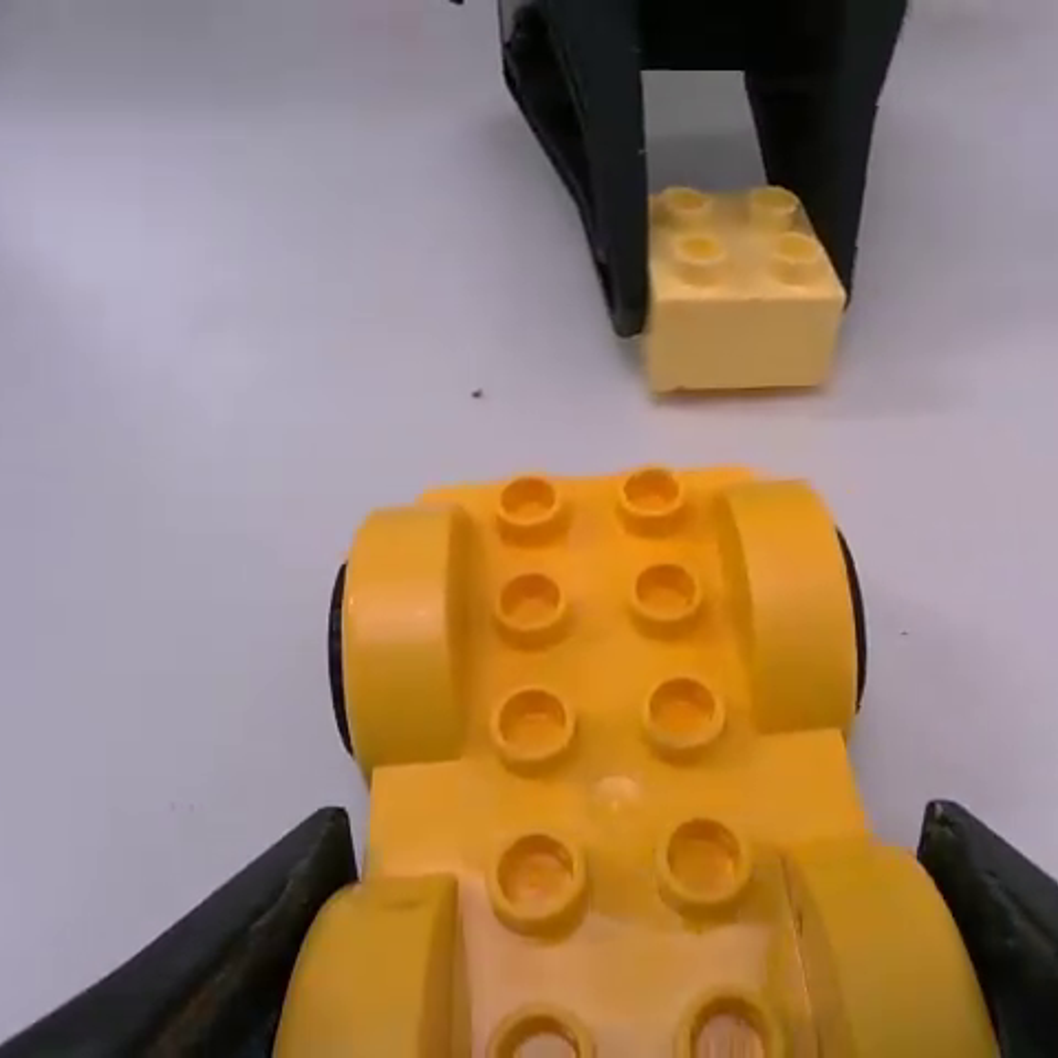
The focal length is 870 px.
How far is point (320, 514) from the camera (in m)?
0.142
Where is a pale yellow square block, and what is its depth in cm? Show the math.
Pixel: (746, 287)
Opposite edges: (651, 289), (843, 289)
Apparent size = 843 - 651 = 192 px
Physical size ≈ 3.2 cm
Distance from the camera = focal length × physical size / apparent size = 870 × 3.2 / 192 = 14.5 cm
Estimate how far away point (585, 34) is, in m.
0.138
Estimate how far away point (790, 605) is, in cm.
9.6
